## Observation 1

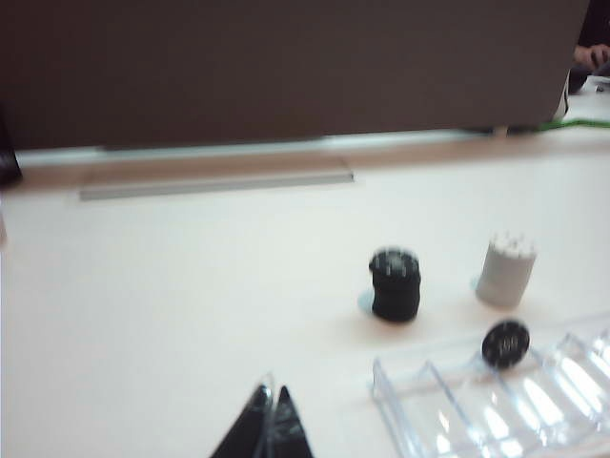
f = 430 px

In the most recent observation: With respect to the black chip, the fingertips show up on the left side of the frame.
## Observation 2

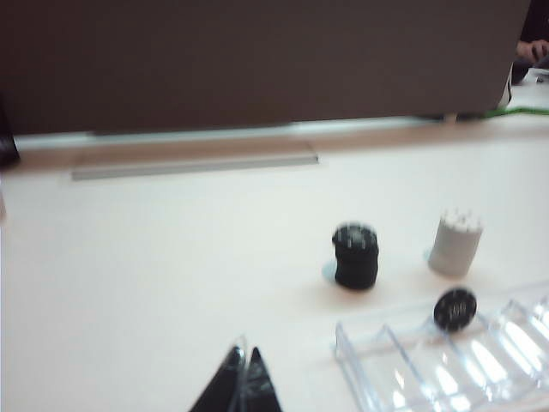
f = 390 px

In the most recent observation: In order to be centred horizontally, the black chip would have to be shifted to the left.
